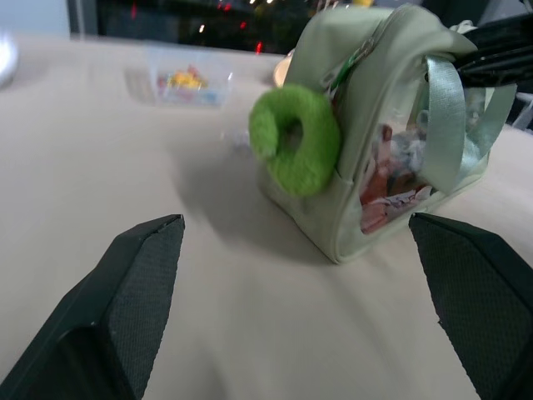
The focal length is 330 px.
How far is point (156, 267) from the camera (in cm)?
7.9
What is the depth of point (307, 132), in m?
0.189
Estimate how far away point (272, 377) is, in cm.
14.6
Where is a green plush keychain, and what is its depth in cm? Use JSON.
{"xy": [313, 162], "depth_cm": 19.1}
